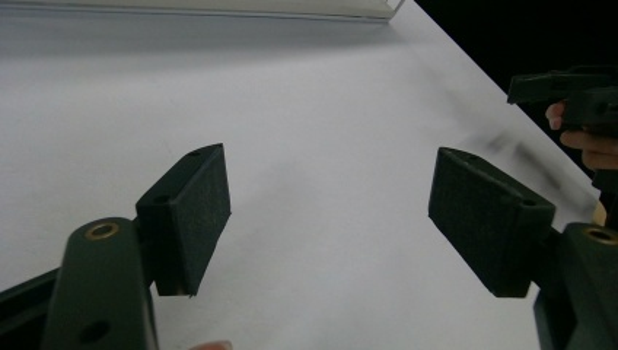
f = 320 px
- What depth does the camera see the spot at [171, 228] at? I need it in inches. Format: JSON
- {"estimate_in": 2.9}
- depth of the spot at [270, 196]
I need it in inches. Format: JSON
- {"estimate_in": 6.7}
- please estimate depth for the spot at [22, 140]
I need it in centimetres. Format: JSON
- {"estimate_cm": 12.9}
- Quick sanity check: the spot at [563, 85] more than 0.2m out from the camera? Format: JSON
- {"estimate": true}
